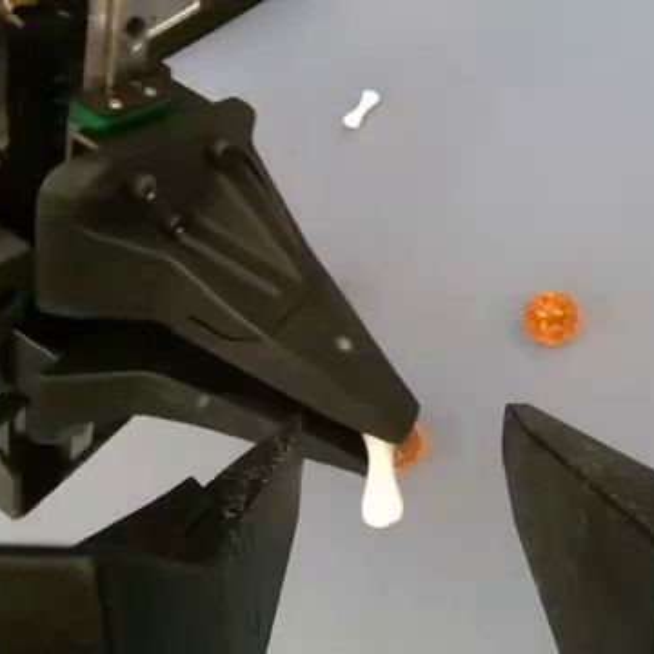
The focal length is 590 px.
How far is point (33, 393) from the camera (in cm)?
12.2
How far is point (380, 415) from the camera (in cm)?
11.7
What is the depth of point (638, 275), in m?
0.250
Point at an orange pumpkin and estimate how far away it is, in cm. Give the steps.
Location: (549, 317)
Edges: (522, 318), (580, 318)
Size in pixels = 580 − 522 = 58 px
Actual size ≈ 2.4 cm
Distance = focal length × actual size / size in pixels = 590 × 2.4 / 58 = 24.4 cm
